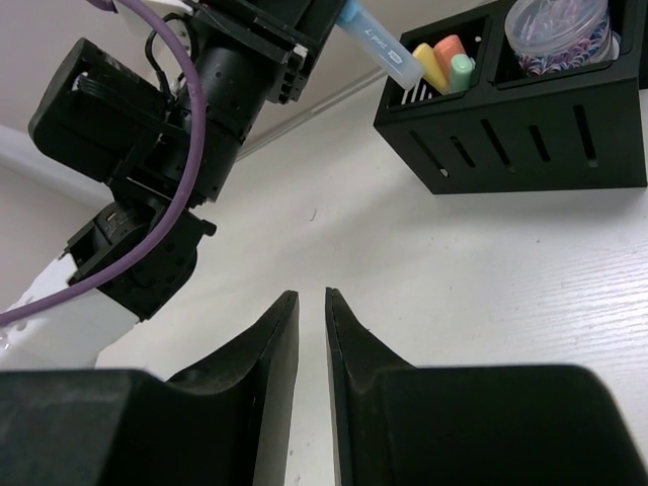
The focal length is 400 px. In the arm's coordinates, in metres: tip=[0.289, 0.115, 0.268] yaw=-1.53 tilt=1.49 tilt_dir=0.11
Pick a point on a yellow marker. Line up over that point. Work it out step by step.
Yellow marker: at (423, 53)
Spot straight below the gripper: (516, 409)
Gap right in the image ≈ 0.033 m, after correcting for the viewing angle (in raw pixels, the point is left of the landing spot)
Gap up in the image ≈ 0.275 m
Image right, in the arm's axes = (cos(yaw), sin(yaw)) = (cos(-1.53), sin(-1.53)) = (0.041, -0.999)
Image up, in the arm's axes = (-sin(yaw), cos(yaw)) = (0.999, 0.041)
Move = gap right · image right + gap up · image up = 0.033 · (0.041, -0.999) + 0.275 · (0.999, 0.041) = (0.276, -0.022) m
Goal = tip + move = (0.289, 0.115) + (0.276, -0.022) = (0.565, 0.093) m
Distance to move = √(0.276² + (-0.022)²) = 0.277 m
Lined up to begin with (within 0.02 m)? 0.277 ≥ 0.02, so no
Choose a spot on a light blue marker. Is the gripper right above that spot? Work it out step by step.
Light blue marker: at (356, 20)
Spot straight below the gripper: (516, 409)
Gap right in the image ≈ 0.007 m, after correcting for the viewing angle (in raw pixels, the point is left of the landing spot)
Gap up in the image ≈ 0.255 m
Image right, in the arm's axes = (cos(yaw), sin(yaw)) = (cos(-1.53), sin(-1.53)) = (0.041, -0.999)
Image up, in the arm's axes = (-sin(yaw), cos(yaw)) = (0.999, 0.041)
Move = gap right · image right + gap up · image up = 0.007 · (0.041, -0.999) + 0.255 · (0.999, 0.041) = (0.255, 0.003) m
Goal = tip + move = (0.289, 0.115) + (0.255, 0.003) = (0.544, 0.118) m
Distance to move = √(0.255² + 0.003²) = 0.255 m
Lined up (within 0.02 m)? 0.255 ≥ 0.02, so no
